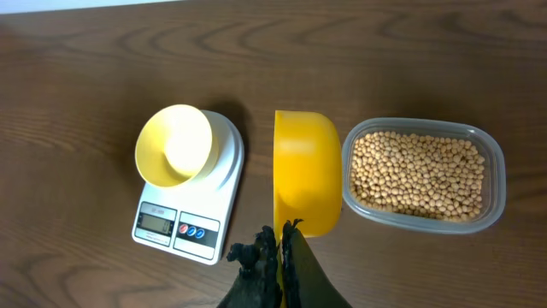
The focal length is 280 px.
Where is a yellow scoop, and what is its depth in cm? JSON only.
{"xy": [306, 141], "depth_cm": 11.3}
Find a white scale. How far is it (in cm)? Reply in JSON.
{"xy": [183, 214], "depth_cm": 40.9}
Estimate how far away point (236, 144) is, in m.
0.411
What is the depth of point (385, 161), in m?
0.325
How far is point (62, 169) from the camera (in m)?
0.526
